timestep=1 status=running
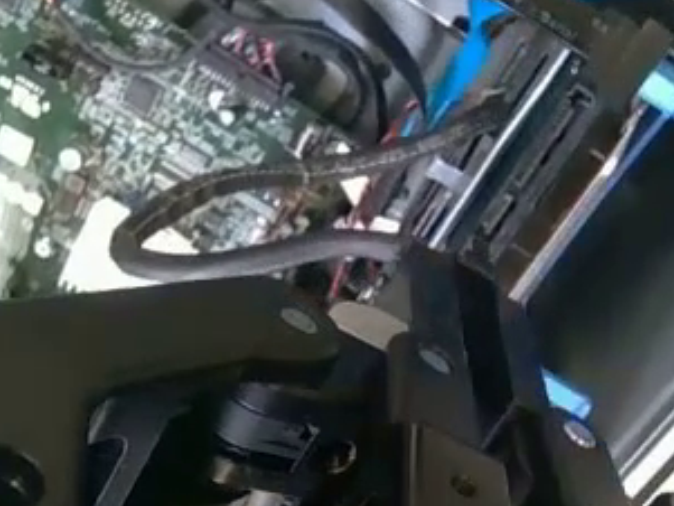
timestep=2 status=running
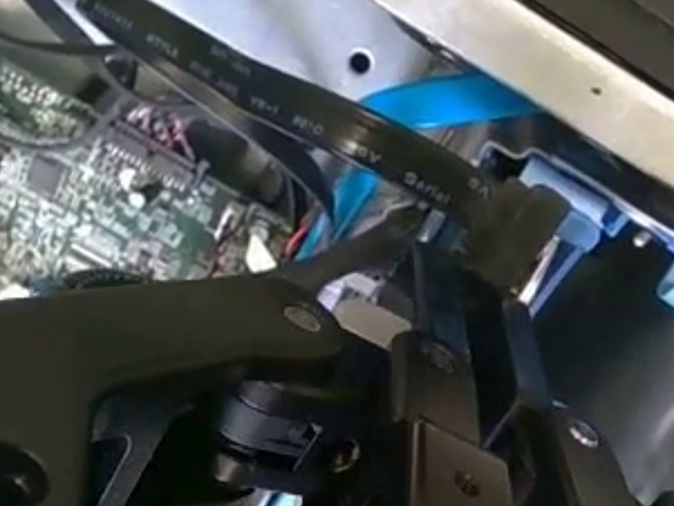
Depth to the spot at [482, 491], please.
~3.6 inches

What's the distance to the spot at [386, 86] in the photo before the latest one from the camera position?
~13.3 inches

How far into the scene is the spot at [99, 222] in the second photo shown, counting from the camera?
~12.8 inches

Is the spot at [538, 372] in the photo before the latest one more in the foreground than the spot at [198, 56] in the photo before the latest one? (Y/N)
Y

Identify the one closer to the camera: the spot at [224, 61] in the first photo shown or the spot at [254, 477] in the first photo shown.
the spot at [254, 477] in the first photo shown

